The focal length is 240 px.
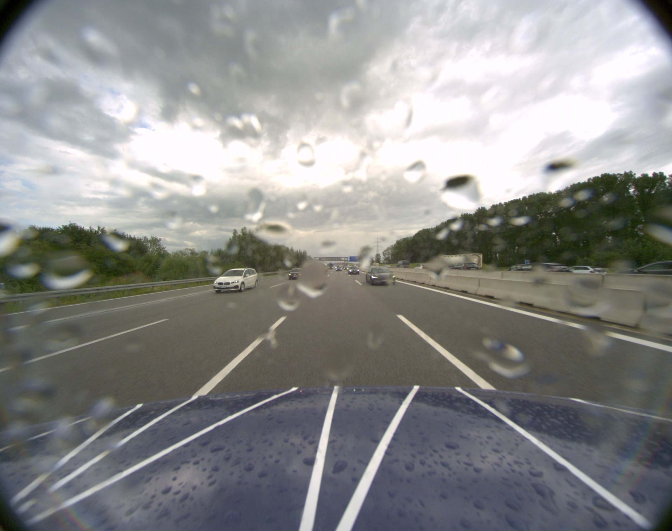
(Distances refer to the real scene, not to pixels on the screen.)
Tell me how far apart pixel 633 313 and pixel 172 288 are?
83.0 ft

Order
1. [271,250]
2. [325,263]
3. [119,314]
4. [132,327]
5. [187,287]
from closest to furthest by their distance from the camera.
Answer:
1. [132,327]
2. [119,314]
3. [187,287]
4. [271,250]
5. [325,263]

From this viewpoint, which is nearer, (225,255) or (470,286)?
(470,286)

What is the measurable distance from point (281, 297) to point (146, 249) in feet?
200

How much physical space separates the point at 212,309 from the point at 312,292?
6394 millimetres

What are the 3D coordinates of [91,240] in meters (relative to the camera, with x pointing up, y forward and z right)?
(5.26, 45.36, -47.16)

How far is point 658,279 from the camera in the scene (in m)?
8.15

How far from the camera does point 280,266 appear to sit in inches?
2522

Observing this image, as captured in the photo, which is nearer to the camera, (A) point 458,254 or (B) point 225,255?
(B) point 225,255

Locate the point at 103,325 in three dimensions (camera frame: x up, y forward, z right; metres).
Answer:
(-1.83, 7.48, -7.40)

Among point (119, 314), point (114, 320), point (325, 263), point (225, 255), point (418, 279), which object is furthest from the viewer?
point (325, 263)

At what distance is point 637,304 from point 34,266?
55.0 meters

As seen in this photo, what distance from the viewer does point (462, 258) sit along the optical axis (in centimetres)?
4741

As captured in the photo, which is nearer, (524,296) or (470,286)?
(524,296)

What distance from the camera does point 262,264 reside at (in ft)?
161

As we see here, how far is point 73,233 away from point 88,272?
1730 centimetres

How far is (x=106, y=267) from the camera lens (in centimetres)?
3887

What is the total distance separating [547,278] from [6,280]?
37869 millimetres

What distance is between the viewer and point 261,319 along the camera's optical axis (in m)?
7.66

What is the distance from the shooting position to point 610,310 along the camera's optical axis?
18.9 ft

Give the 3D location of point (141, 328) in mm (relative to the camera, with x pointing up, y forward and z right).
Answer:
(-1774, 6989, -5803)

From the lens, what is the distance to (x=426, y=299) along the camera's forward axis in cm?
1082

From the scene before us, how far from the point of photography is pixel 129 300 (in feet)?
46.4
